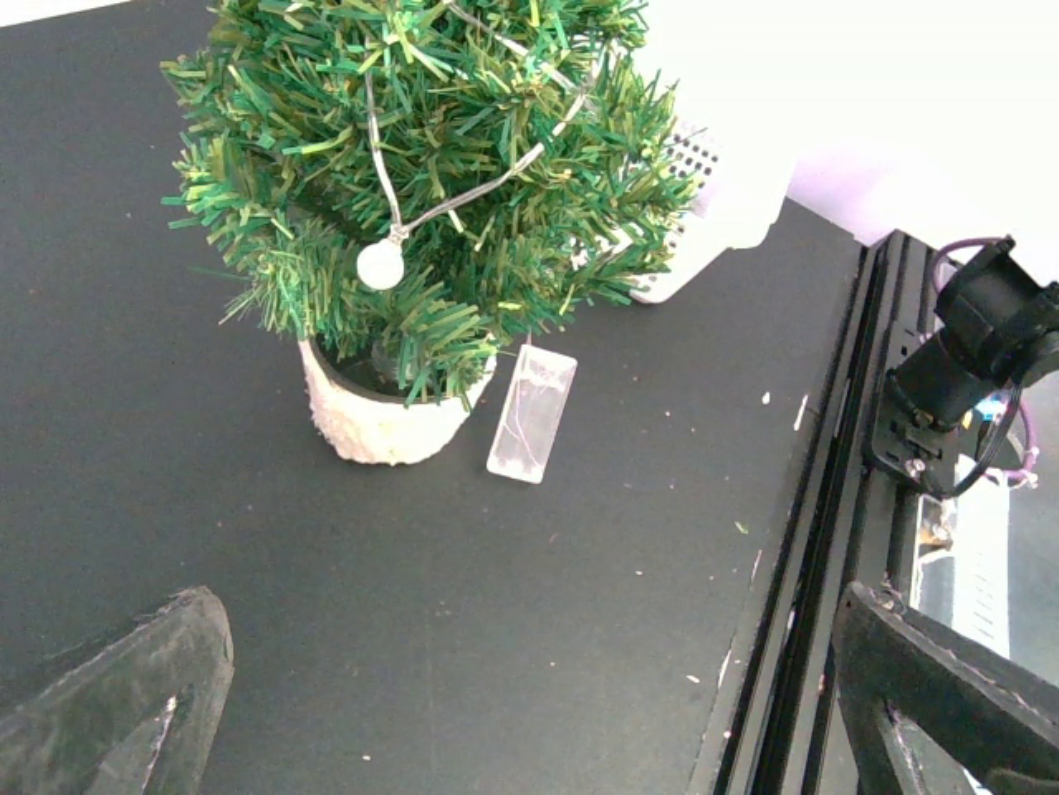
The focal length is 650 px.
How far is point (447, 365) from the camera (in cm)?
23.3
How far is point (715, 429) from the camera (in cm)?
46.6
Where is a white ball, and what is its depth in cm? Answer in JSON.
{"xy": [381, 264], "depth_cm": 20.8}
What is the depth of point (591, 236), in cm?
25.9
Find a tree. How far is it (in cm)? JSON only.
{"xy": [469, 83], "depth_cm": 18.3}
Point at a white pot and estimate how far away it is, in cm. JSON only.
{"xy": [369, 429], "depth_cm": 33.2}
